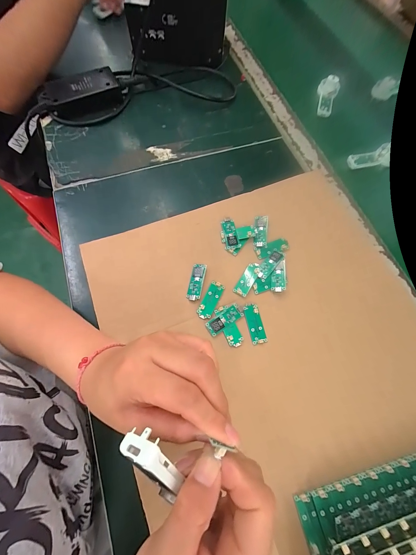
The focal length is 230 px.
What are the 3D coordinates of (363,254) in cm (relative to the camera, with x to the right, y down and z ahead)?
(23.3, -3.5, 34.5)

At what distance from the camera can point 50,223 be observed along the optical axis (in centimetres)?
83.1

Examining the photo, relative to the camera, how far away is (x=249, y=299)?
1.002 feet

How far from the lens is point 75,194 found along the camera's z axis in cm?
35.3

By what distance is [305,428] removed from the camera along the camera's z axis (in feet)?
0.858

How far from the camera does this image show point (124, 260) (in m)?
0.340

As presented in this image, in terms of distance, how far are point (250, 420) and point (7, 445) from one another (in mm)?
221

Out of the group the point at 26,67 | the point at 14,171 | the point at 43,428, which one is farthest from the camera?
the point at 14,171

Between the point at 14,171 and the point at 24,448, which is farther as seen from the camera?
the point at 14,171

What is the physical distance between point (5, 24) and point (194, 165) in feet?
1.244

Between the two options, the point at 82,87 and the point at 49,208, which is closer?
the point at 82,87

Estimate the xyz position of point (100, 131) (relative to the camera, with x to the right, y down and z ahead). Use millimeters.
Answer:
(-186, -253, 400)

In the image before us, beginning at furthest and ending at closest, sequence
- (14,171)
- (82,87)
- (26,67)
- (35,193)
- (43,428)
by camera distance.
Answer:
(35,193), (14,171), (26,67), (82,87), (43,428)

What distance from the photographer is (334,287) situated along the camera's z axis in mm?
331

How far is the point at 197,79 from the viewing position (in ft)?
1.516

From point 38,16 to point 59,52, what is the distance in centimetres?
5.0

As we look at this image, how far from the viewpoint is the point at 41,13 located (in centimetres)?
37.4

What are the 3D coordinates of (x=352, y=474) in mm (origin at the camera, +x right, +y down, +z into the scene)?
(150, 205, 240)

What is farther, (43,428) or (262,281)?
(262,281)

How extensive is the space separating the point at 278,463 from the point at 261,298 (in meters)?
0.180

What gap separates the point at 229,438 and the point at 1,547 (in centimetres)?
15.3

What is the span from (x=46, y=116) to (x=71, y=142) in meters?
0.074

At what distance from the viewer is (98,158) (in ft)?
1.232
